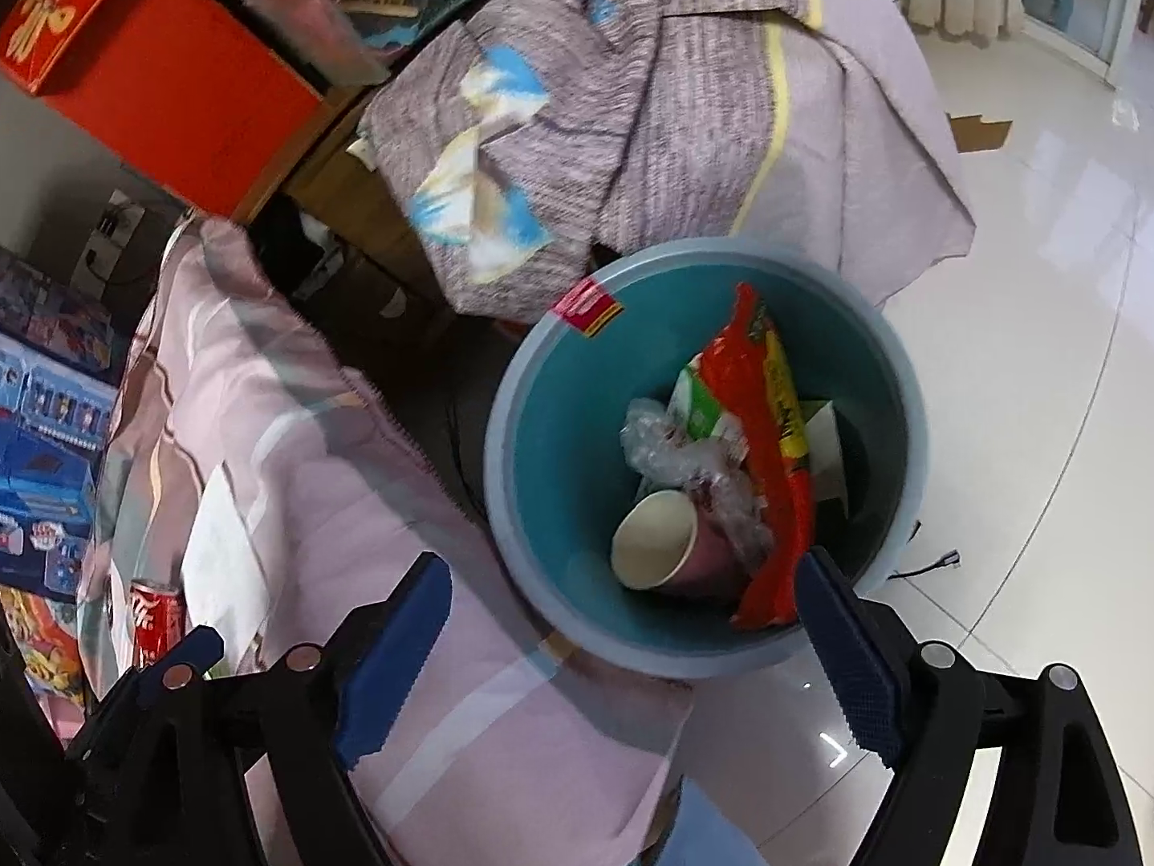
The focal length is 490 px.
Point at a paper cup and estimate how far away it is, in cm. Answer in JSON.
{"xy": [668, 548], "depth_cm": 32.2}
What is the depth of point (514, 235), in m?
0.27
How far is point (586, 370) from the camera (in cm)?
32.0
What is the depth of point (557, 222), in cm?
26.1
